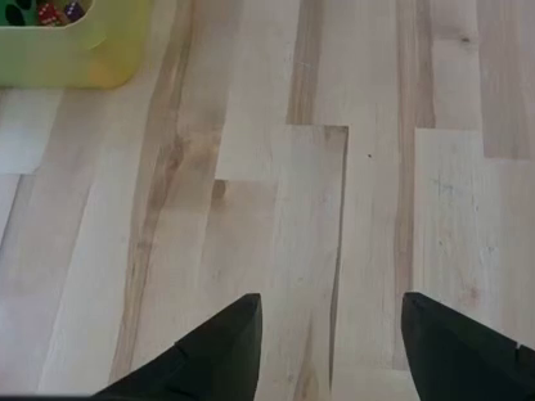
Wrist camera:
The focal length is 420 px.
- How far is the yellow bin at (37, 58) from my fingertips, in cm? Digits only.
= 29.5
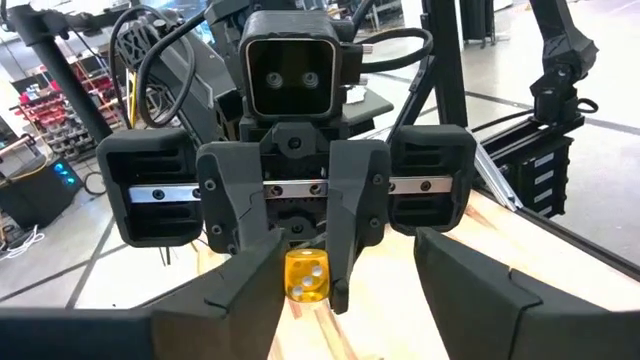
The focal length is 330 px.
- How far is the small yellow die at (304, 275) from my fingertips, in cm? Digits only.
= 2.0
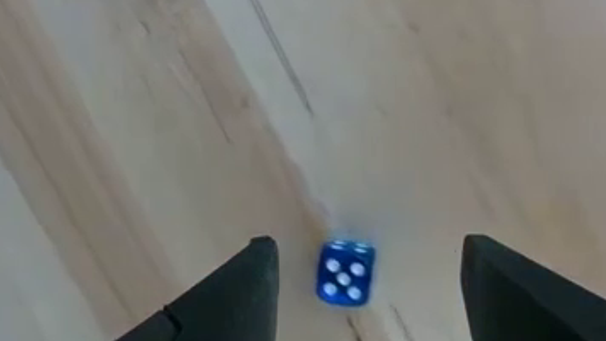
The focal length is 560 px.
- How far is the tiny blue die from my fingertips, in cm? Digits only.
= 2.8
